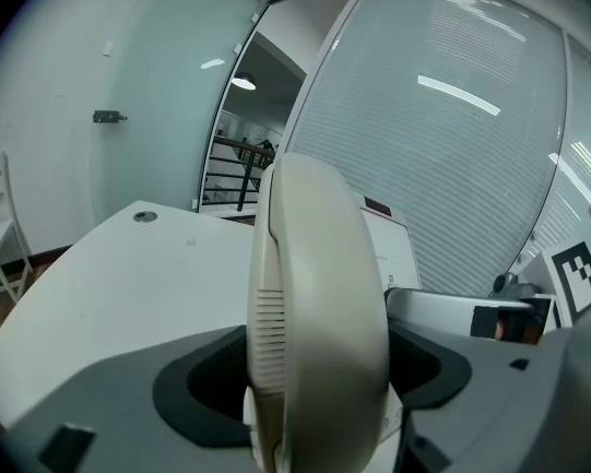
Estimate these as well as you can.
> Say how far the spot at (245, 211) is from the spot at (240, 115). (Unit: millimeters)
About 4078 mm.
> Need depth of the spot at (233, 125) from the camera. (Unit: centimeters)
About 469.3 cm.
